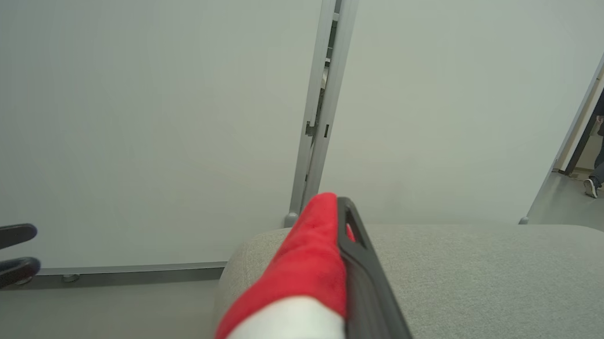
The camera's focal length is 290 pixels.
Question: Which is at a greater distance from the camera, the seat at <506, 298> or the spot at <201, 224>?
Options: the spot at <201, 224> | the seat at <506, 298>
Answer: the spot at <201, 224>

Question: How long would a straight line from the spot at <406, 20> to the seat at <506, 298> be?
Options: 2929 millimetres | 1374 millimetres | 6247 millimetres | 644 millimetres
Answer: 644 millimetres

Question: I want the one farther from the camera, the spot at <22, 85> or the spot at <389, 17>.
Options: the spot at <22, 85> | the spot at <389, 17>
Answer: the spot at <389, 17>

Question: Please report the distance between the lens and the spot at <406, 20>.
Options: 328 millimetres | 698 millimetres
Answer: 698 millimetres

